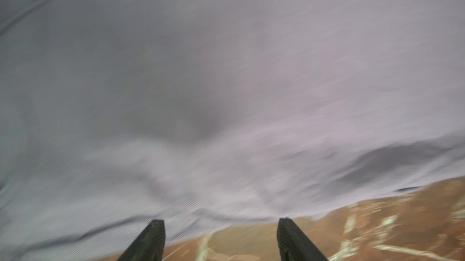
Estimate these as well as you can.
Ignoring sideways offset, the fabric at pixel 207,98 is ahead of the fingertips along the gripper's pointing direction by 0.080 m.
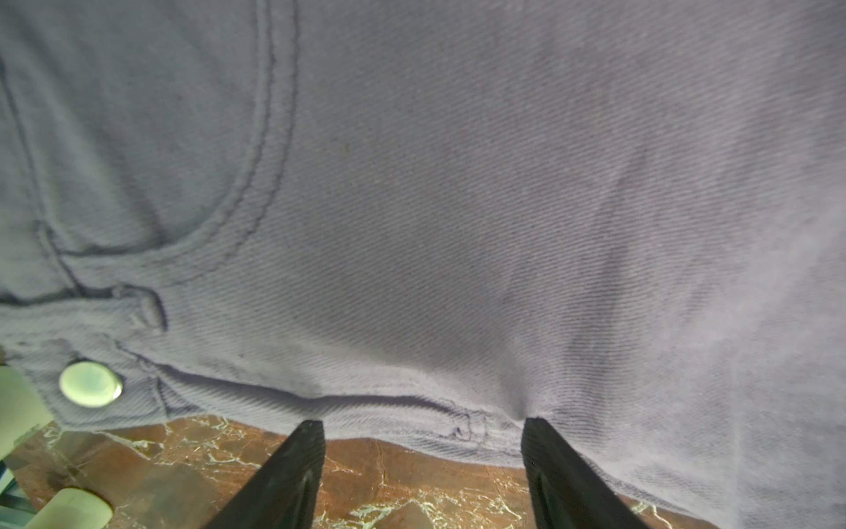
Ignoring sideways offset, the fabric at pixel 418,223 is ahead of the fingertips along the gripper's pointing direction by 0.031 m.
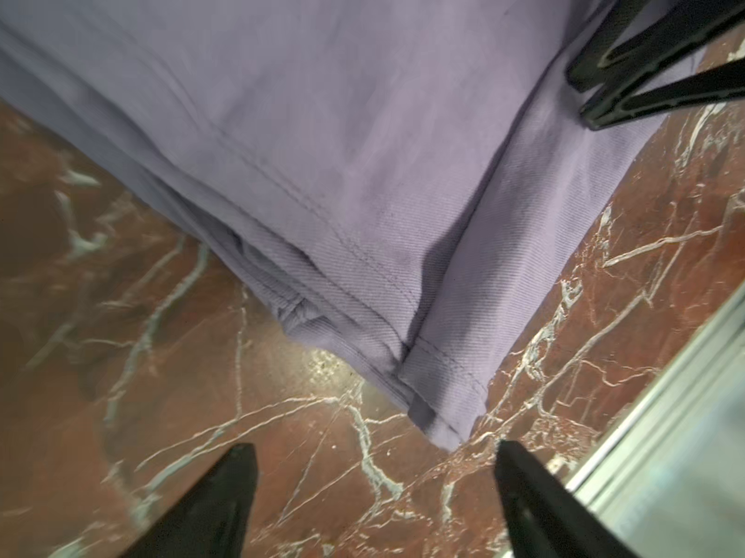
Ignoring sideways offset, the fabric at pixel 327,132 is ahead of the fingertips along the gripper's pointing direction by 0.072 m.
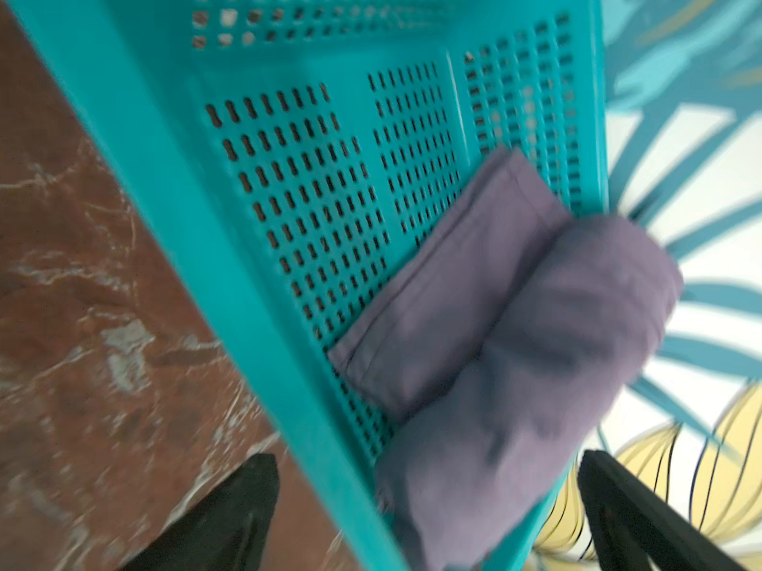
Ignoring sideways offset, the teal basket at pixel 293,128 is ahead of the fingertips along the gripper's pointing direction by 0.133 m.
